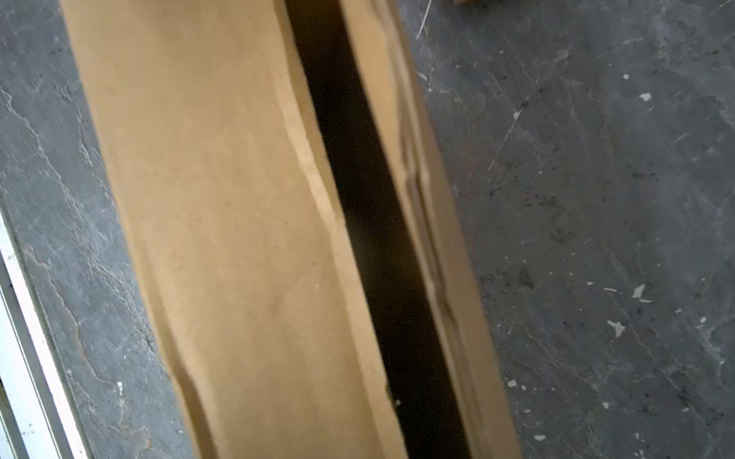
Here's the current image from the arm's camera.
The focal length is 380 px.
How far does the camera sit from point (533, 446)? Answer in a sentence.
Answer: The camera is separated from point (533, 446) by 231 millimetres.
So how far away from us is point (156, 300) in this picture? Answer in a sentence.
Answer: From the look of it, point (156, 300) is 84 millimetres from the camera.
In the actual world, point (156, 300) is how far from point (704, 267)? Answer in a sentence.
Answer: A string stretched from point (156, 300) to point (704, 267) would measure 292 millimetres.
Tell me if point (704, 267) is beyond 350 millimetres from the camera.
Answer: No
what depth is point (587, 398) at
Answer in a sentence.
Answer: The distance between the lens and point (587, 398) is 230 millimetres.
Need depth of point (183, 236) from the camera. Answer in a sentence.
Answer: Point (183, 236) has a depth from the camera of 84 millimetres.
